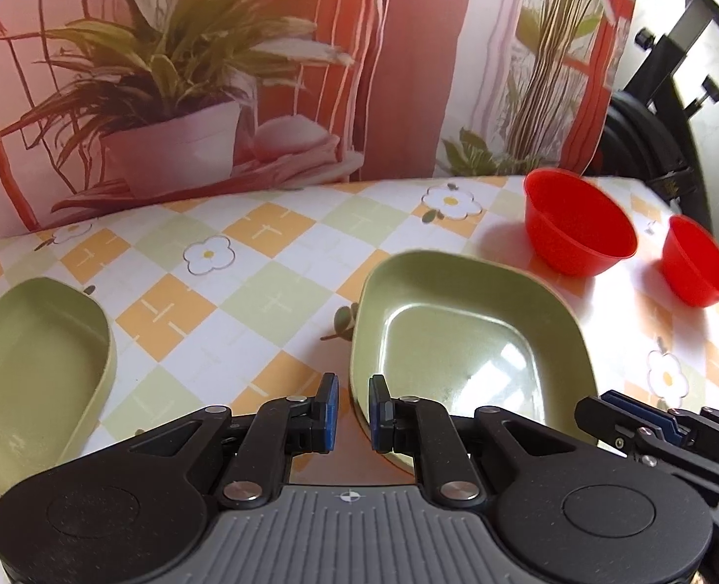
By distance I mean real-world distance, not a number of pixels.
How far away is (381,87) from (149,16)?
269 mm

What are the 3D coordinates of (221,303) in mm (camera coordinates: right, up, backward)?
(-97, -8, -246)

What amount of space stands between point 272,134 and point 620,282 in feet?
1.292

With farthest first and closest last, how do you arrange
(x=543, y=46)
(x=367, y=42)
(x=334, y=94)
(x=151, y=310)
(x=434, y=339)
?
(x=543, y=46) > (x=334, y=94) > (x=367, y=42) > (x=151, y=310) > (x=434, y=339)

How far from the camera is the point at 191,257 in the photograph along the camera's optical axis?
0.270m

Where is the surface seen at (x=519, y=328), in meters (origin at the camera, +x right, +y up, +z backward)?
(0.105, -0.024, -0.225)

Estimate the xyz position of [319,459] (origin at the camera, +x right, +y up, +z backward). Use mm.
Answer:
(-22, -92, -187)

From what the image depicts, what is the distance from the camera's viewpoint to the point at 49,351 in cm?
19.6

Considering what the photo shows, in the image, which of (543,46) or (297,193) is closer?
(297,193)

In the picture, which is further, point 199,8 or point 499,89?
point 499,89

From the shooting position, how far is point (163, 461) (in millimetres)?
63

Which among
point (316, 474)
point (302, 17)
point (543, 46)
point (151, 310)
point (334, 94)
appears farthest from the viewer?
point (543, 46)

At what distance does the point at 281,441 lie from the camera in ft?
0.253

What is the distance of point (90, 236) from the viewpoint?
11.06 inches

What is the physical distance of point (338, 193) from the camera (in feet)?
1.123

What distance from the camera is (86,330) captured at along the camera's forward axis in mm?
200

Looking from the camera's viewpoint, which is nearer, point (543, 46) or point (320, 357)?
point (320, 357)

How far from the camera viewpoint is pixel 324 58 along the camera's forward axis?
1.057 feet

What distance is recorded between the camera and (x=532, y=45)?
1.301 feet

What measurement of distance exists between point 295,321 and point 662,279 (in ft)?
1.271

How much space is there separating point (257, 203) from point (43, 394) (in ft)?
0.805

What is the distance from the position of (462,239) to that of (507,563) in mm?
291

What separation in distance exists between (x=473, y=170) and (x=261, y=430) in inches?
21.72
